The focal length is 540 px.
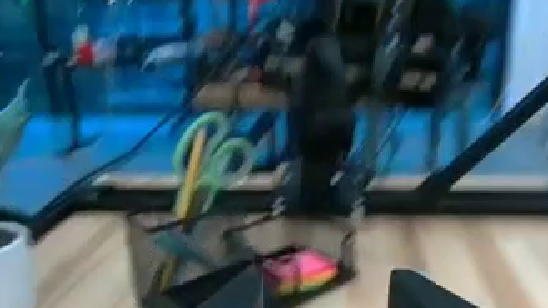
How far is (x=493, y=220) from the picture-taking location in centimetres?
72.1

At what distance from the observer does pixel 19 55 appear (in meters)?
3.856

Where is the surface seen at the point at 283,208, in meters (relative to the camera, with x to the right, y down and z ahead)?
(0.014, 0.077, 0.743)

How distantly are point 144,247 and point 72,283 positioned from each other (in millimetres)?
149

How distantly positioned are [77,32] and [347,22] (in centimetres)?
356.1

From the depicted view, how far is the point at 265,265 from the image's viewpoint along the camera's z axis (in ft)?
1.741

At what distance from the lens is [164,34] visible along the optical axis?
3.649m

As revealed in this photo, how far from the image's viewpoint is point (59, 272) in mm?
602

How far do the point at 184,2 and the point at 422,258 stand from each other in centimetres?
326.1

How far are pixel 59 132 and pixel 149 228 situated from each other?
3.726 m

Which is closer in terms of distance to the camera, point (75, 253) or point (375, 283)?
point (375, 283)

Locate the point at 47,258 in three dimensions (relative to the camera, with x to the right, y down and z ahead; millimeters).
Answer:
(-272, 126, 639)

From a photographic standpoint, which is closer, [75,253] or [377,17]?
[377,17]

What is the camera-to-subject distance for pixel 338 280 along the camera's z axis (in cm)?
55.0

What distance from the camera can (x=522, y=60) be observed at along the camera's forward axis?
3.458 metres

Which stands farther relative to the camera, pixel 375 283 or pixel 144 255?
pixel 375 283

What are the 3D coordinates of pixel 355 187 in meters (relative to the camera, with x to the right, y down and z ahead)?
(0.109, 0.046, 0.723)

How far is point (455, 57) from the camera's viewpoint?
22.24 inches

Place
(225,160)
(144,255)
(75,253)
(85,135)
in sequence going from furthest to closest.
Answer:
1. (85,135)
2. (75,253)
3. (225,160)
4. (144,255)

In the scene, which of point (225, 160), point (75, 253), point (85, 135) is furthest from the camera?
point (85, 135)

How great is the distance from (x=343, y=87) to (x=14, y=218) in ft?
1.471

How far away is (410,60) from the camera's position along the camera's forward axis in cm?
55.6

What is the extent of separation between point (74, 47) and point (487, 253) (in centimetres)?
364.5
